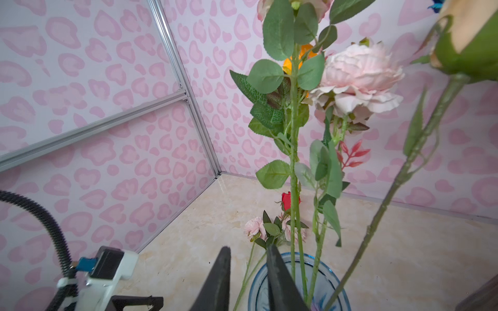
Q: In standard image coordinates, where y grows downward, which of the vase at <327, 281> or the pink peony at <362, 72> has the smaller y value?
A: the pink peony
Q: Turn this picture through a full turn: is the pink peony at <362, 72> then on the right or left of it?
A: right
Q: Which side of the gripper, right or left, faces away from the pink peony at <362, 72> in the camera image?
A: left
